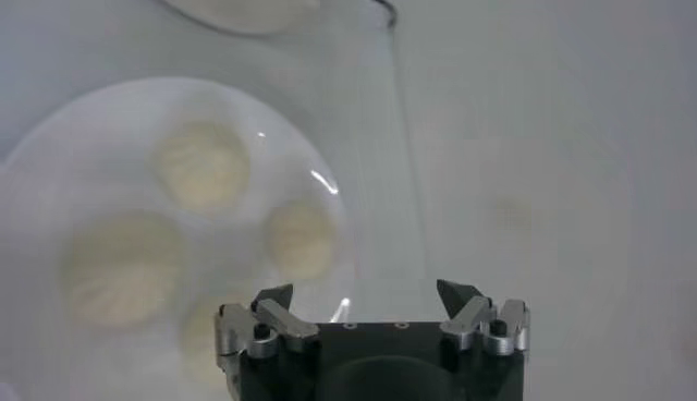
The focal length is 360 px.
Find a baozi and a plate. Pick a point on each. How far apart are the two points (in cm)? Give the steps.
Baozi: at (203, 165), depth ≈ 33.7 cm
Plate: at (64, 163), depth ≈ 25.3 cm
Offset in the image plane ≈ 6.6 cm
Depth offset = 33.7 - 25.3 = 8.4 cm
Distance = √(offset in the image plane² + depth offset²) = √(6.6² + 8.4²) = 10.7 cm
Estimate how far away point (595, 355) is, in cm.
41.8
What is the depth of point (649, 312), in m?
0.385
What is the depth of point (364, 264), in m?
0.469
